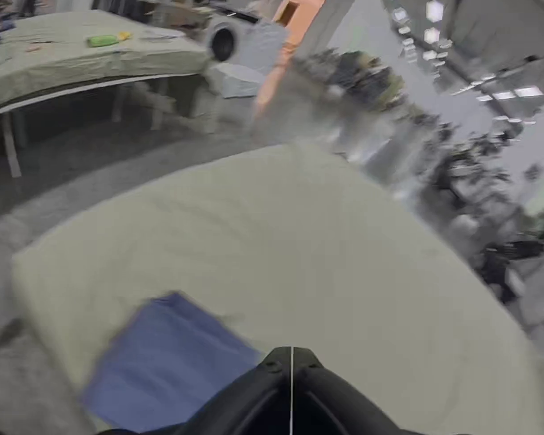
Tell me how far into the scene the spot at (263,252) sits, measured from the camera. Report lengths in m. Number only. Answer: 0.50
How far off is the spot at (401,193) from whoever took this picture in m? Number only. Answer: 2.78
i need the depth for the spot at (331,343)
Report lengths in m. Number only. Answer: 0.40
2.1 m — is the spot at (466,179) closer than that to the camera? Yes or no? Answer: No
